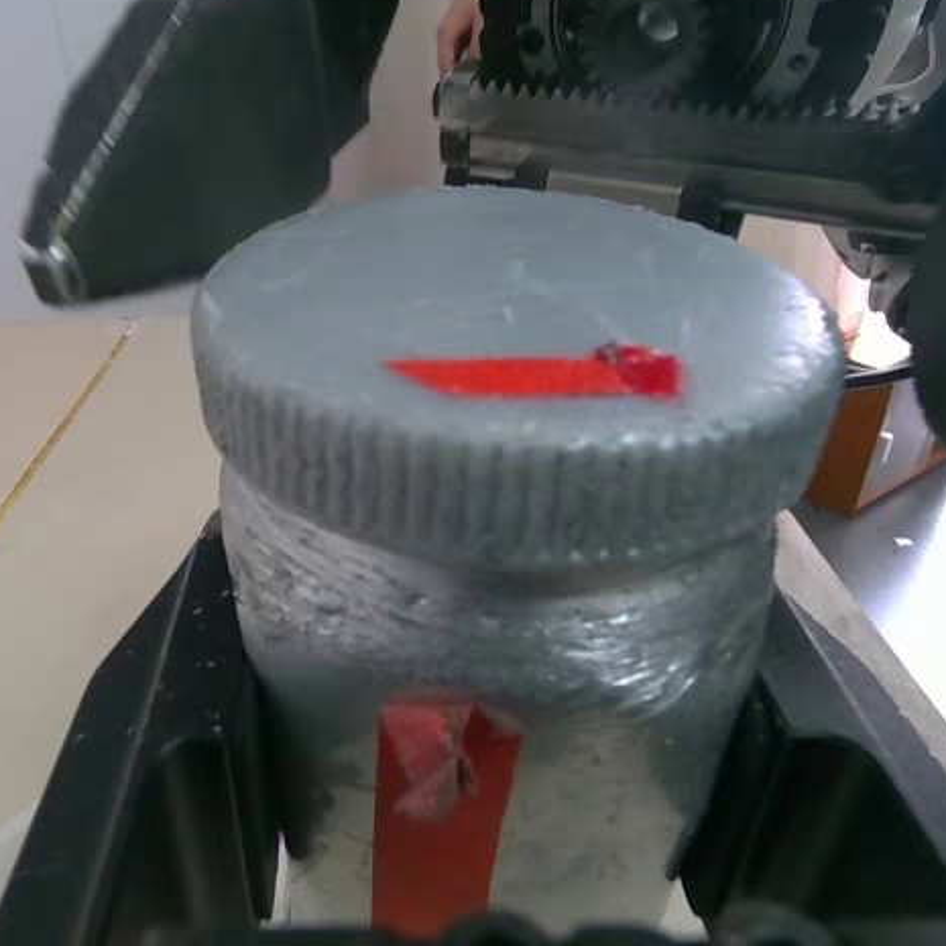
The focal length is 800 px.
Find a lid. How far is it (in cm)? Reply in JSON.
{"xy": [479, 273], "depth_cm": 6.2}
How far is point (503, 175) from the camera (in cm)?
11.0
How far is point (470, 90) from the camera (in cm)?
10.5
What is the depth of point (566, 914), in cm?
6.6
